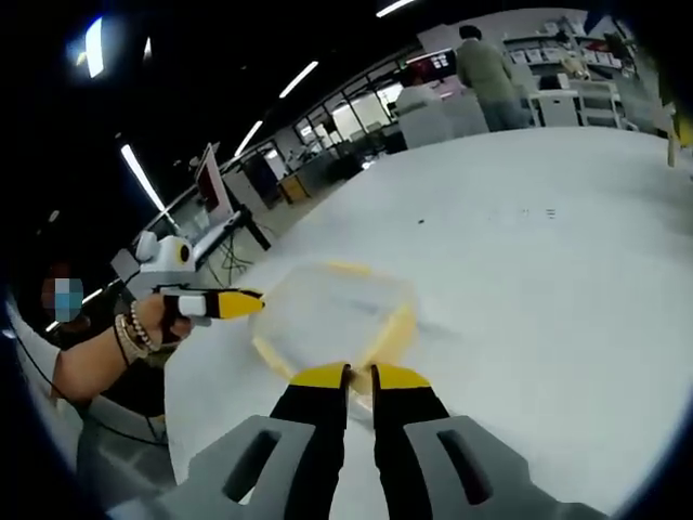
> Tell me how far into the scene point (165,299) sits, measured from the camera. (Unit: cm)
19.7 cm
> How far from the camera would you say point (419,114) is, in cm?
99.6 cm
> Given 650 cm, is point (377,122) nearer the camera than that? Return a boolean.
true
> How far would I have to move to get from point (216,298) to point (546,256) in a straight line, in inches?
14.1 in
